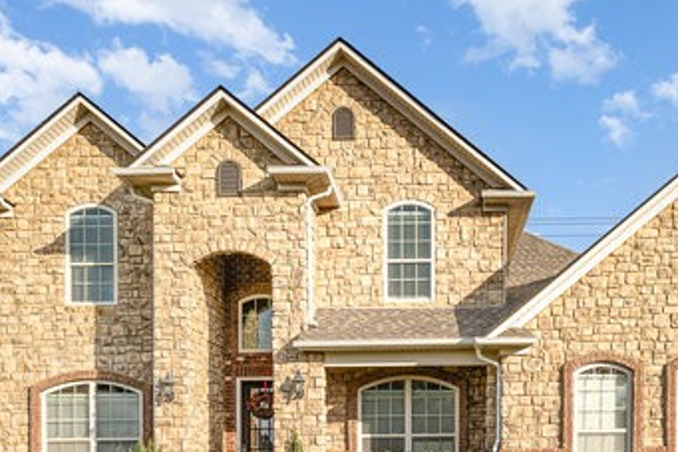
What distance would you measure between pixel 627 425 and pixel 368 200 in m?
6.92

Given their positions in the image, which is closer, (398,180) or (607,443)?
(607,443)

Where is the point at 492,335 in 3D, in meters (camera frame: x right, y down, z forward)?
(2.77, 1.98, 13.48)

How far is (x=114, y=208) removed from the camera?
1650 centimetres

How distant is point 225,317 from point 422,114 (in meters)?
6.04

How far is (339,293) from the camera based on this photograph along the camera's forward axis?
16090 millimetres

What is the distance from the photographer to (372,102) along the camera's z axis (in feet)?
54.3

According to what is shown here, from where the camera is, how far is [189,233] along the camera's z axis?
578 inches

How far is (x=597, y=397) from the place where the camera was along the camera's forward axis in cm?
1378

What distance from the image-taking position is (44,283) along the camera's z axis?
53.9 feet

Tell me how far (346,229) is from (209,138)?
134 inches

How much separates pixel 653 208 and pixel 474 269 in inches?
153

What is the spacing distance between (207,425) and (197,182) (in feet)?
16.3

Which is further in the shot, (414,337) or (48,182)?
(48,182)

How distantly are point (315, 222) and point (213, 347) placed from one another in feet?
10.9

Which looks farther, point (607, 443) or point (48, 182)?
point (48, 182)

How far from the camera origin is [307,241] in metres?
14.6

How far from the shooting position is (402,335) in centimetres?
1432

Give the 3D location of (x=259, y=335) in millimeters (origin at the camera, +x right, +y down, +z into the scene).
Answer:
(-1683, 2385, 16858)

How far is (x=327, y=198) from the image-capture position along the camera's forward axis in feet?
51.0

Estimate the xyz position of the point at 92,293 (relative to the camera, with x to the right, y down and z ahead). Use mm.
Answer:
(-4958, 1400, 16358)
